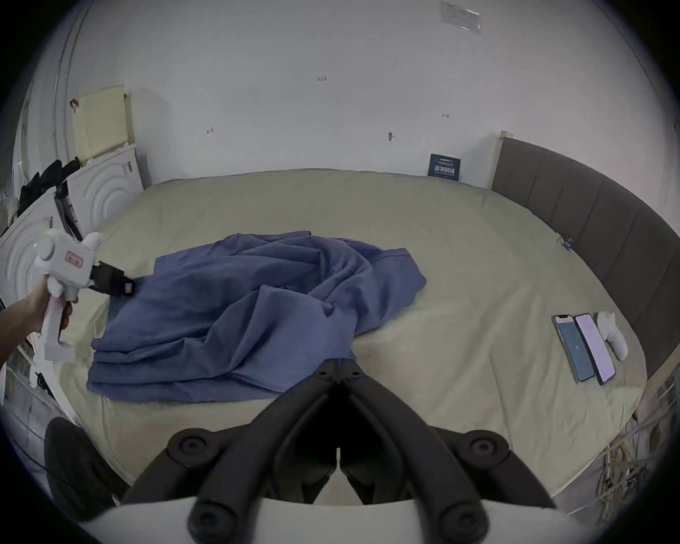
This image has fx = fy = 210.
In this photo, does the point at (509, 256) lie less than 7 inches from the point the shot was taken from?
no
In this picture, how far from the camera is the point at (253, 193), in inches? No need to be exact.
26 inches
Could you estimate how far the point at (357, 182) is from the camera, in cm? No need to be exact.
76 centimetres
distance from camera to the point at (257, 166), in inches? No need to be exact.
39 inches
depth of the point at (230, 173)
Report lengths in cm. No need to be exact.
102 centimetres
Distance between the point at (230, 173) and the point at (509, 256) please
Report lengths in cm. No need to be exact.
131 centimetres
